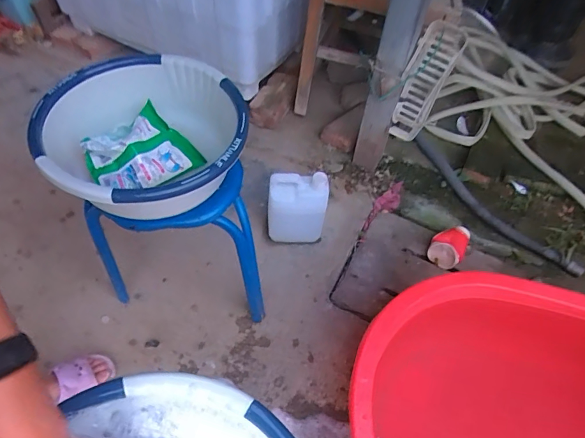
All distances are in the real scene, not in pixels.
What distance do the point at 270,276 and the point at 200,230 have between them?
248mm

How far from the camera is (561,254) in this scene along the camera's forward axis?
1234mm

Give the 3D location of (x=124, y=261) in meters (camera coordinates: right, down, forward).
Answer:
(-0.477, 0.122, 1.155)

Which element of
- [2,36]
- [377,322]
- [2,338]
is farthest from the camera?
[2,36]

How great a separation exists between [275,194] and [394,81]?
43.1cm

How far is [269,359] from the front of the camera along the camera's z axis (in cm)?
102.2

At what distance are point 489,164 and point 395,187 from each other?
12.50 inches

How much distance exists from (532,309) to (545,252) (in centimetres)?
39.7

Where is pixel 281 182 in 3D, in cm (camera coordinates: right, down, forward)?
(-3.1, -9.3, 107.2)

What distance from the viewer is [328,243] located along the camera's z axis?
123.0 centimetres

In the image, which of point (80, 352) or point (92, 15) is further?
point (92, 15)

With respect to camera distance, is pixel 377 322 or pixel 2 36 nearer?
pixel 377 322

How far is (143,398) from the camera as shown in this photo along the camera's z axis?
43.4 cm

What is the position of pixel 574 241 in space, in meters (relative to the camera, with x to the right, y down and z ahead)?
(0.827, 0.068, 1.242)

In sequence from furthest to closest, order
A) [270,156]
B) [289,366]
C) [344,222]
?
1. [270,156]
2. [344,222]
3. [289,366]

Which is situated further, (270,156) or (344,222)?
(270,156)

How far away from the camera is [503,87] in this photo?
148.5 cm

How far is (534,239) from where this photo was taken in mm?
1261

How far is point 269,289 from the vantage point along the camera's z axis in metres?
1.14

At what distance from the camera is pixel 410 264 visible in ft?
3.97

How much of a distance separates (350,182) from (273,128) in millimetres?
339

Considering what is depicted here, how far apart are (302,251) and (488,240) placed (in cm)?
57.3

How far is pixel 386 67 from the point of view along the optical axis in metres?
1.10
